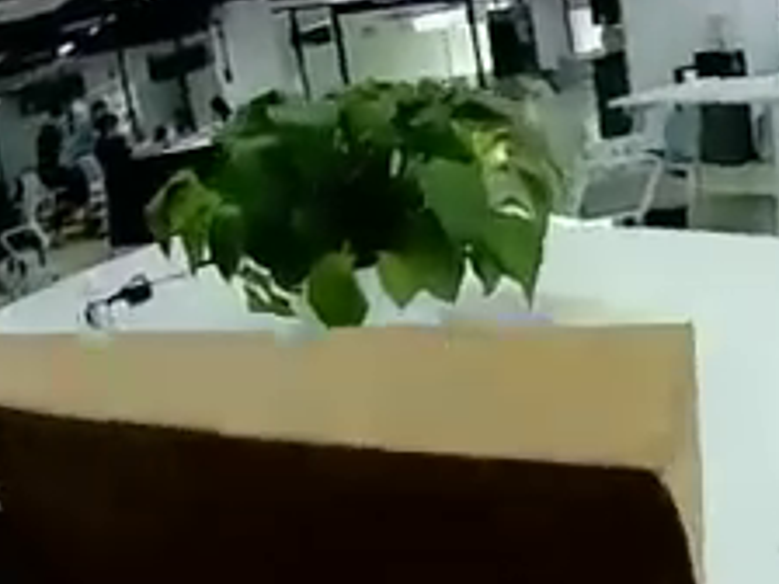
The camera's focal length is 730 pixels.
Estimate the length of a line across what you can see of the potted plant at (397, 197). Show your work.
Physical size ≈ 38.9 cm
Edge pixels: (153, 234), (559, 174)
Size in pixels = √((559 - 153)² + (234 - 174)²) = 410 px
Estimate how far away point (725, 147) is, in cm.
432.6
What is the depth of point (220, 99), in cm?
568.6
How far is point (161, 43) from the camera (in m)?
5.587
